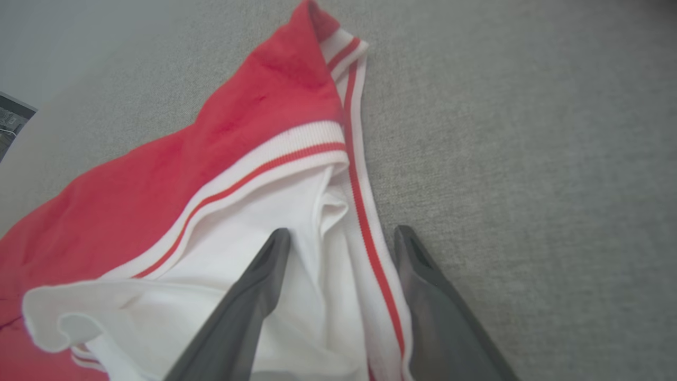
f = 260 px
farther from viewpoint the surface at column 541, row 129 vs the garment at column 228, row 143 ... garment at column 228, row 143
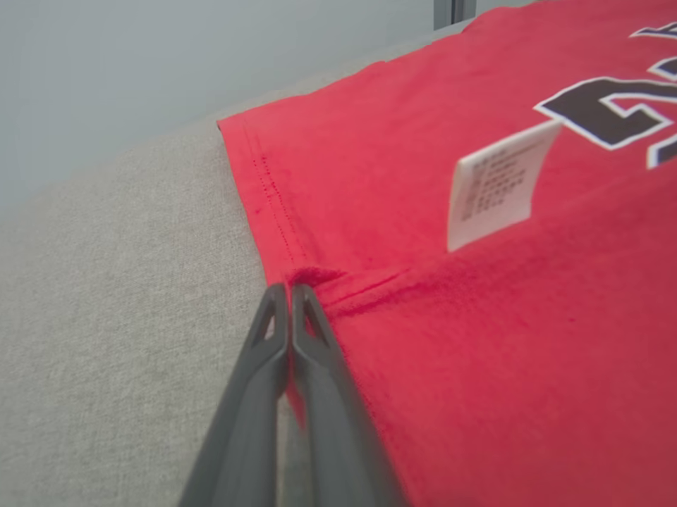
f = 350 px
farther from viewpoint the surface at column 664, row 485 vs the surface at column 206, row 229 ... surface at column 206, row 229
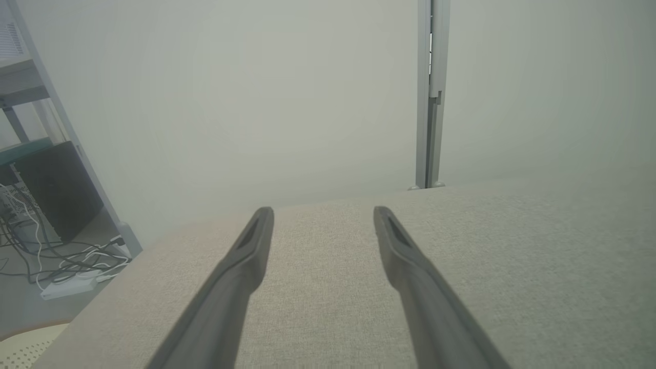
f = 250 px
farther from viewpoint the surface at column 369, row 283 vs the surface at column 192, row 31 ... surface at column 192, row 31
